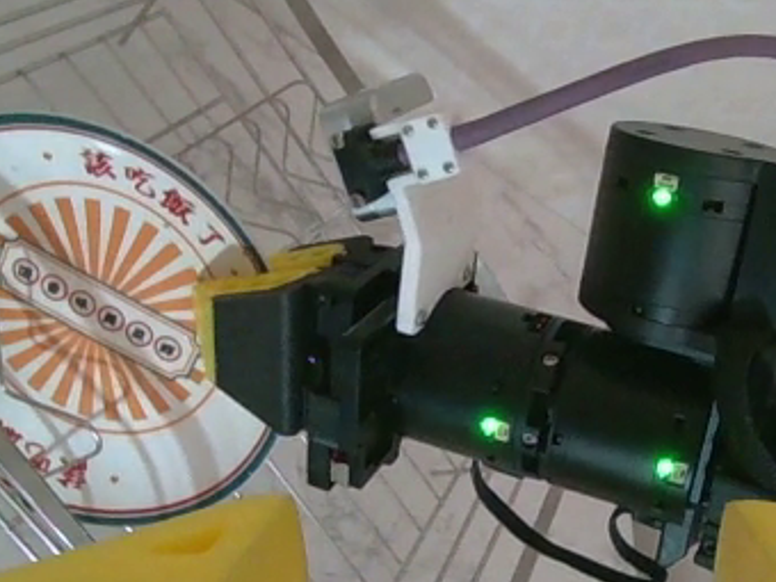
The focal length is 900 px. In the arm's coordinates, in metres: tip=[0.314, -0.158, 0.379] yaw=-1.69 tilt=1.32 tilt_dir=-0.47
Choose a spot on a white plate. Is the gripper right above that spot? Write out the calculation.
White plate: pixel (51, 322)
Spot straight below the gripper: left of the picture
Offset right in the picture ≈ 0.056 m
Offset up in the picture ≈ 0.163 m
Picture right, in the arm's axes = (cos(yaw), sin(yaw)) = (cos(-1.69), sin(-1.69)) = (-0.119, -0.993)
Picture up, in the arm's axes = (-sin(yaw), cos(yaw)) = (0.993, -0.119)
Move = offset right * picture right + offset up * picture up = 0.056 * (-0.119, -0.993) + 0.163 * (0.993, -0.119) = (0.155, -0.075) m
New position = tip + move = (0.314, -0.158) + (0.155, -0.075) = (0.469, -0.233) m
Distance to move = sqrt(0.155^2 + (-0.075)^2) = 0.172 m
Lined up (within 0.02 m)? 0.172 >= 0.02, so no
